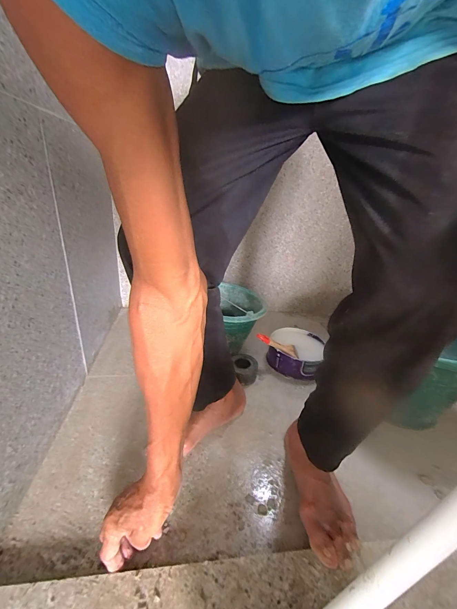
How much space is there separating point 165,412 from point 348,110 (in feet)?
1.310

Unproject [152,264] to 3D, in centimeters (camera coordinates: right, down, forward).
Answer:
(-6.7, -3.6, 23.2)

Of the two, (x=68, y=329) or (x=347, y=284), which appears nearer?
(x=68, y=329)

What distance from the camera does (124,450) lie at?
1.700 ft

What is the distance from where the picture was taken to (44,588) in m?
0.321

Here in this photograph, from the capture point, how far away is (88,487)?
44.8cm

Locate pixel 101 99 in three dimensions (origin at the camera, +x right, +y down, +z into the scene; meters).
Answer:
(-0.078, -0.126, 0.162)

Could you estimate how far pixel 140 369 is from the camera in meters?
0.287

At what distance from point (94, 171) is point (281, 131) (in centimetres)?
57.5

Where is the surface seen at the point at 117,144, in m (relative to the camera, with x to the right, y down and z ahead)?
(-0.076, -0.109, 0.179)

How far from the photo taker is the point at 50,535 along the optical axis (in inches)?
15.20

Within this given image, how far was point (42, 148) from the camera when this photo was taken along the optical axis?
0.451 m

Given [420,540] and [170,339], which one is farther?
[170,339]

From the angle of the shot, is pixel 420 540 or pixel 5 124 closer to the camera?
pixel 420 540

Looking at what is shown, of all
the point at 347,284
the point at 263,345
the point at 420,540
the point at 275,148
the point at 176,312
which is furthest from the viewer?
the point at 347,284

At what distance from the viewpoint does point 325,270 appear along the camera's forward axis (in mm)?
1089

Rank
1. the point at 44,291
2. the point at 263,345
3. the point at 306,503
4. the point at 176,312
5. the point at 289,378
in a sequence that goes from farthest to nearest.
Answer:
1. the point at 263,345
2. the point at 289,378
3. the point at 44,291
4. the point at 306,503
5. the point at 176,312

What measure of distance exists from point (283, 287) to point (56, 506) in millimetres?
933

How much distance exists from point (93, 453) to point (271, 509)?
34.1 centimetres

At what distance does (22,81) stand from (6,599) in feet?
2.267

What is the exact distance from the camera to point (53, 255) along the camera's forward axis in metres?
0.501

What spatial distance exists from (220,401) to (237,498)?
0.163 meters

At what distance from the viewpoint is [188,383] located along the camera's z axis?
310 millimetres
